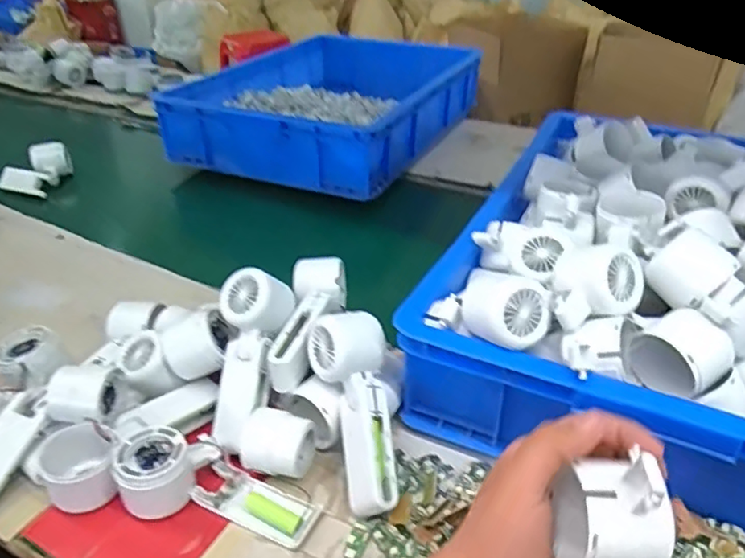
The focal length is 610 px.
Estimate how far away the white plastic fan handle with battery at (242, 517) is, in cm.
49.4
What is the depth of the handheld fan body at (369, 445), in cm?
50.0
